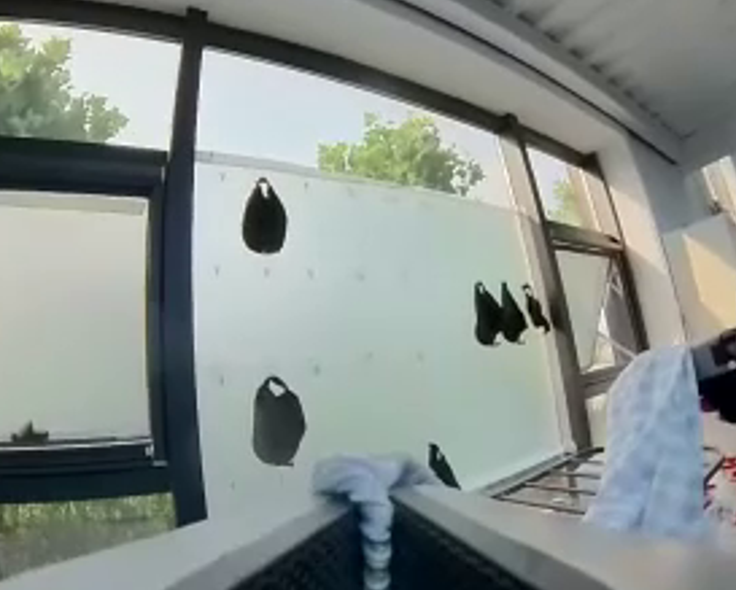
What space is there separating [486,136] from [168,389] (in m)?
1.96

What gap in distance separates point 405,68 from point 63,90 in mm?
1373

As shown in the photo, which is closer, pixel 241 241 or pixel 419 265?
pixel 241 241

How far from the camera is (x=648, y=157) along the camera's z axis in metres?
2.55

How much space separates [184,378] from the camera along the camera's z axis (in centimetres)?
95.7

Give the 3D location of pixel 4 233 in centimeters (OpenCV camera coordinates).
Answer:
(-101.3, -17.3, 89.6)

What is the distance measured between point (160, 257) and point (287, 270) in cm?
40.5

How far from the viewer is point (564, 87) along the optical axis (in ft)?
6.62

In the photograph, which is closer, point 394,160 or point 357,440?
point 357,440

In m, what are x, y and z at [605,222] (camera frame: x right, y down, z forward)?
(1.595, -0.490, 2.492)

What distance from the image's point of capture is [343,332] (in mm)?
1333

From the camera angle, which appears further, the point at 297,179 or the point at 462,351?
the point at 462,351

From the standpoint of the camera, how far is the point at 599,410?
2.01 metres

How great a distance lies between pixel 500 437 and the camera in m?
1.57

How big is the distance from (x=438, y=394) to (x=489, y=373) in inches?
11.54

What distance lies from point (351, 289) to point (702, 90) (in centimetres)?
304.3

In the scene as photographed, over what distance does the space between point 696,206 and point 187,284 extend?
406.3cm

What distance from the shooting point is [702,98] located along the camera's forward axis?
7.813ft

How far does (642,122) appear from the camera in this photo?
2.43 metres

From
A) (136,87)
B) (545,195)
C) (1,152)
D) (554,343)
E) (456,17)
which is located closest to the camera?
(1,152)

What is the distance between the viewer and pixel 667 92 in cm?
234.6

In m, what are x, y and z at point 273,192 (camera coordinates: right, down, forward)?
(-0.319, -0.348, 1.329)

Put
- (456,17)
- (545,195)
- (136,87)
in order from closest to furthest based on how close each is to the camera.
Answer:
(136,87), (456,17), (545,195)
